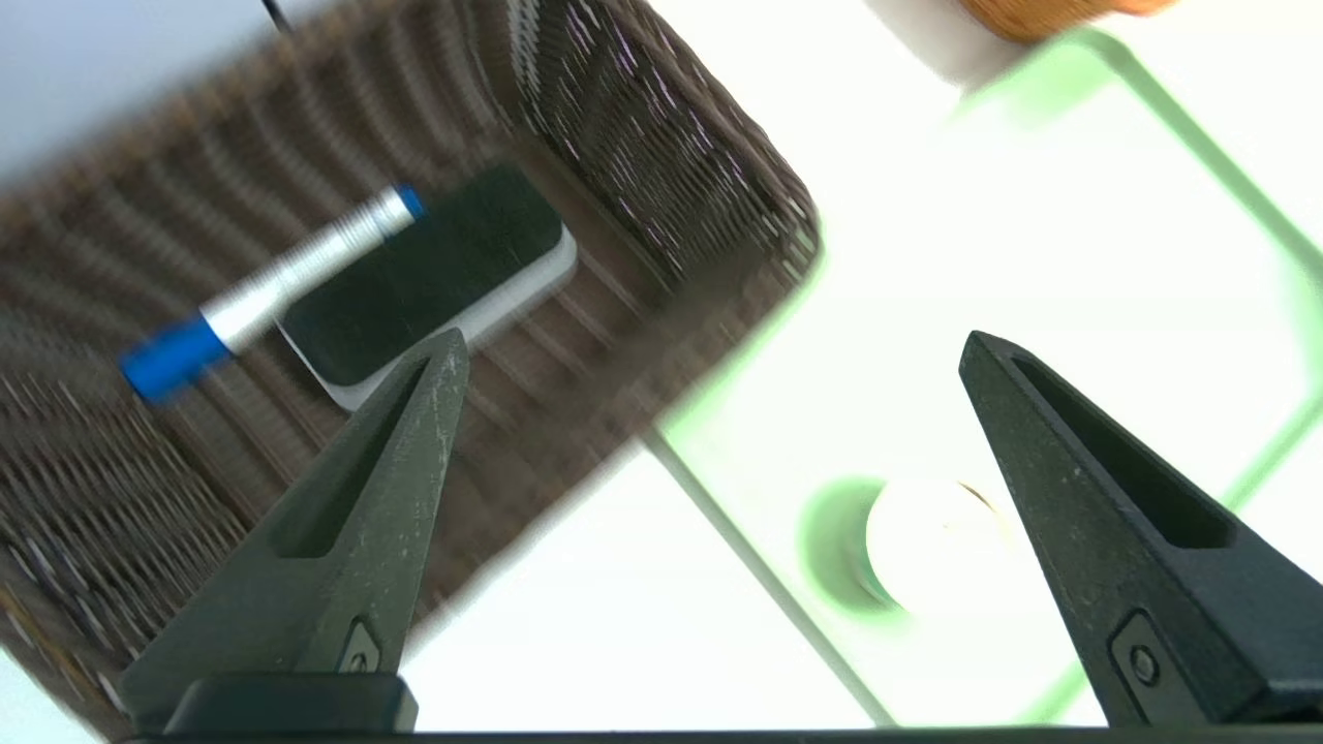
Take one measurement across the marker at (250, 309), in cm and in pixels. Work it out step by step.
Real span ~ 14.6 cm
Edges: (131, 385), (420, 201)
Apparent span = sqrt((420 - 131)**2 + (385 - 201)**2) = 343 px
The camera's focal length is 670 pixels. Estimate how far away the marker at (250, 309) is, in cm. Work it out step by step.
Depth = focal length * real span / apparent span = 670 * 14.6 / 343 = 28.5 cm
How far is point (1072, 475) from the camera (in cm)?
8.9
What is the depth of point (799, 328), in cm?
35.9
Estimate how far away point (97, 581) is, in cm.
21.9
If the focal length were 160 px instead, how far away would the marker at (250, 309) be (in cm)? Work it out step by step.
Depth = focal length * real span / apparent span = 160 * 14.6 / 343 = 6.8 cm
